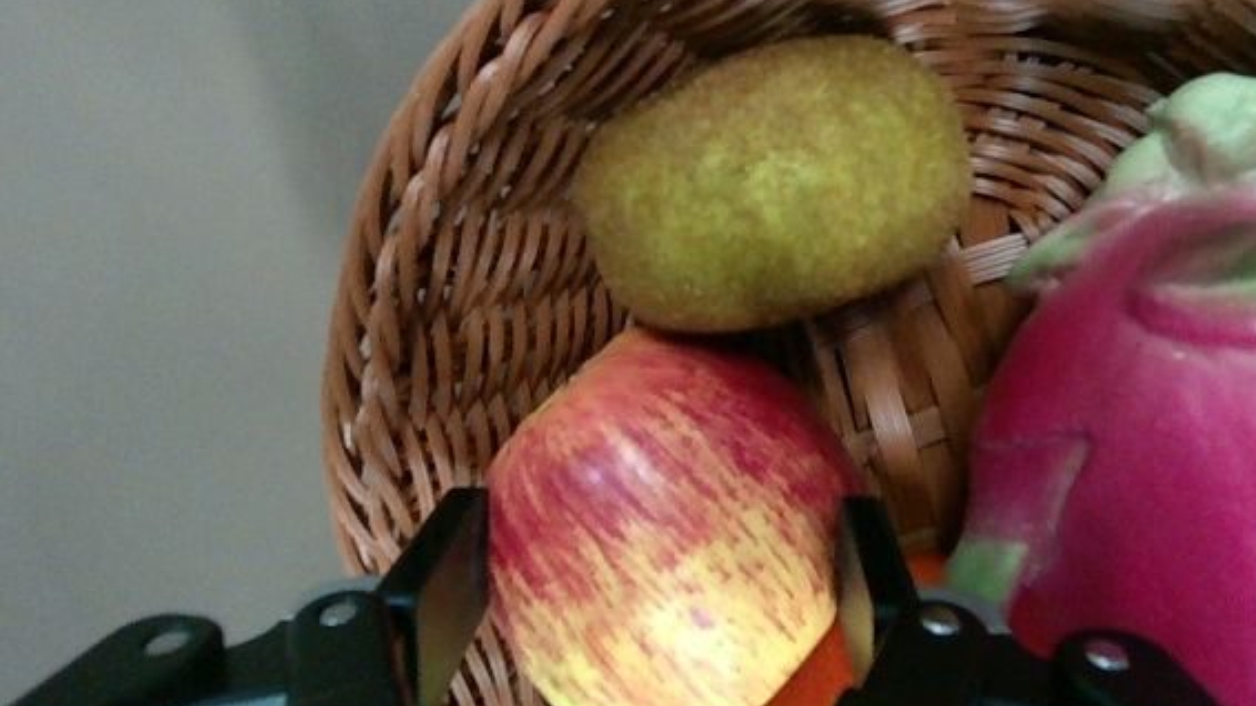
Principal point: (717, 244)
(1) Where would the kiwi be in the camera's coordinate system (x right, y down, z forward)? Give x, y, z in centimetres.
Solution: (0.9, -1.0, 13.3)
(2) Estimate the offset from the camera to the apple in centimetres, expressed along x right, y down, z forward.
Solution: (-0.8, 4.6, 13.5)
